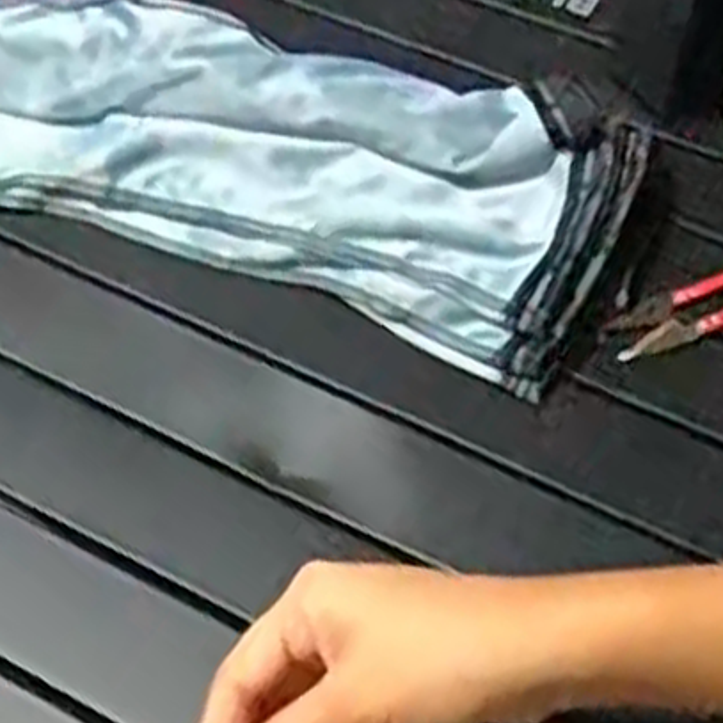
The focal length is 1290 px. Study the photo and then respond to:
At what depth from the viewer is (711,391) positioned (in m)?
0.585

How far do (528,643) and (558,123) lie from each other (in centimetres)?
30.3

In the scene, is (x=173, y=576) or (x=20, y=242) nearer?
(x=173, y=576)

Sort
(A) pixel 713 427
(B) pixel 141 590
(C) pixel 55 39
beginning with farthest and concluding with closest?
(C) pixel 55 39 > (A) pixel 713 427 > (B) pixel 141 590

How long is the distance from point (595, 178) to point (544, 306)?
0.254 feet

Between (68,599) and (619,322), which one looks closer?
(68,599)

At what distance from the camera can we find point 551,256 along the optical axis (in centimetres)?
58.9

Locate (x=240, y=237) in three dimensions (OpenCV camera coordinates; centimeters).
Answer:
(-5.8, -5.9, 61.3)

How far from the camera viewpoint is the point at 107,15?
653 mm

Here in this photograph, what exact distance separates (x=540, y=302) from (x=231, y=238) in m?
0.150

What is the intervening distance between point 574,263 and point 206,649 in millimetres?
235

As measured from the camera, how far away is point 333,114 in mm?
626

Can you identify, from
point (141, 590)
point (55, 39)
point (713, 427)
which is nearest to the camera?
point (141, 590)

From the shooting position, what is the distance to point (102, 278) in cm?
61.3

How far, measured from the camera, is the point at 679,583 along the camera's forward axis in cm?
39.5

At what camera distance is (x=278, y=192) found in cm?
62.0

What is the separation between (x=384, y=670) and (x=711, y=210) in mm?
357

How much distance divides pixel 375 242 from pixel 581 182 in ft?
0.343

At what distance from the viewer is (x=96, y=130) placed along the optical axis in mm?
643

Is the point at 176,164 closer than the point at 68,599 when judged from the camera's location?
No

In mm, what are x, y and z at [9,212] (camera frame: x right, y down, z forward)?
(-172, -73, 627)

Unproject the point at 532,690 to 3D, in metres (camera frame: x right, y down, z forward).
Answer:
(0.051, 0.099, 0.394)

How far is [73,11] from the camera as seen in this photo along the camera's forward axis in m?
0.662
